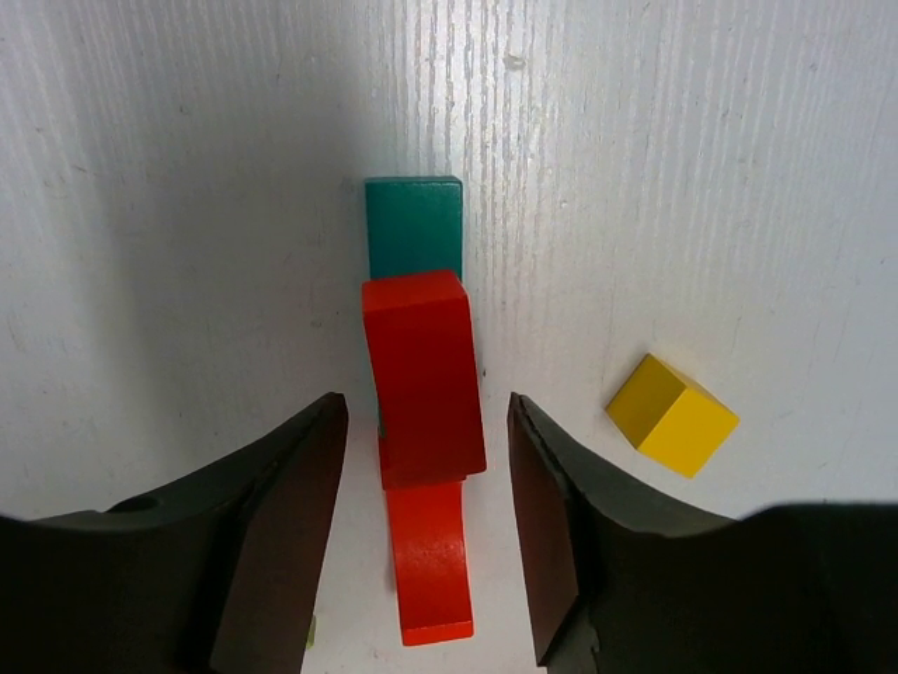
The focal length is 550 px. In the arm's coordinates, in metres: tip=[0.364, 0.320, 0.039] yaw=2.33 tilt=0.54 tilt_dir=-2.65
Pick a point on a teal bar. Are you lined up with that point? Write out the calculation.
Teal bar: pixel (413, 211)
Spot straight below the gripper: (426, 406)
Gap right in the image ≈ -0.002 m
Gap up in the image ≈ 0.050 m
Image right, in the arm's axes = (cos(yaw), sin(yaw)) = (cos(2.33), sin(2.33)) = (-0.688, 0.725)
Image up, in the arm's axes = (-sin(yaw), cos(yaw)) = (-0.725, -0.688)
Move = gap right * image right + gap up * image up = -0.002 * (-0.688, 0.725) + 0.050 * (-0.725, -0.688) = (-0.035, -0.036) m
Goal = tip + move = (0.364, 0.320) + (-0.035, -0.036) = (0.329, 0.284) m
Length of the move = sqrt((-0.035)^2 + (-0.036)^2) = 0.050 m
Lined up (within 0.02 m)? 0.050 >= 0.02, so no
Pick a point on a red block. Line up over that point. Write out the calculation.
Red block: pixel (418, 333)
Spot straight below the gripper: (426, 406)
Gap right in the image ≈ -0.003 m
Gap up in the image ≈ 0.025 m
Image right, in the arm's axes = (cos(yaw), sin(yaw)) = (cos(2.33), sin(2.33)) = (-0.688, 0.725)
Image up, in the arm's axes = (-sin(yaw), cos(yaw)) = (-0.725, -0.688)
Move = gap right * image right + gap up * image up = -0.003 * (-0.688, 0.725) + 0.025 * (-0.725, -0.688) = (-0.016, -0.019) m
Goal = tip + move = (0.364, 0.320) + (-0.016, -0.019) = (0.348, 0.301) m
Length of the move = sqrt((-0.016)^2 + (-0.019)^2) = 0.025 m
Lined up before the move (within 0.02 m)? 0.025 >= 0.02, so no
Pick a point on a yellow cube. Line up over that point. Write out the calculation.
Yellow cube: pixel (668, 417)
Spot straight below the gripper: (426, 406)
Gap right in the image ≈ 0.073 m
Gap up in the image ≈ -0.010 m
Image right, in the arm's axes = (cos(yaw), sin(yaw)) = (cos(2.33), sin(2.33)) = (-0.688, 0.725)
Image up, in the arm's axes = (-sin(yaw), cos(yaw)) = (-0.725, -0.688)
Move = gap right * image right + gap up * image up = 0.073 * (-0.688, 0.725) + (-0.010) * (-0.725, -0.688) = (-0.043, 0.060) m
Goal = tip + move = (0.364, 0.320) + (-0.043, 0.060) = (0.321, 0.380) m
Length of the move = sqrt((-0.043)^2 + 0.060^2) = 0.074 m
Lined up before the move (within 0.02 m)? 0.074 >= 0.02, so no
